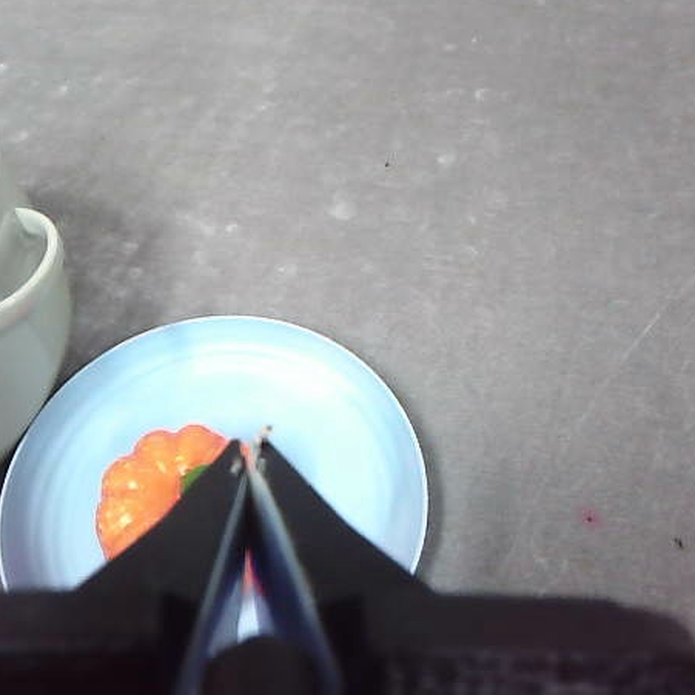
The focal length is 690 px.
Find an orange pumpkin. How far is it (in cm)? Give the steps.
Position in the image: (142, 483)
Edges: (97, 530), (202, 425)
Size in the image = √((202 - 97)² + (530 - 425)²) = 148 px
Physical size ≈ 6.2 cm
Depth = focal length × physical size / size in the image = 690 × 6.2 / 148 = 28.9 cm
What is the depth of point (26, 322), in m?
0.33
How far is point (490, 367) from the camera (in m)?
0.38
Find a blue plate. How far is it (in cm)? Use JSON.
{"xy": [235, 375], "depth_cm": 39.1}
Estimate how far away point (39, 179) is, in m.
0.53
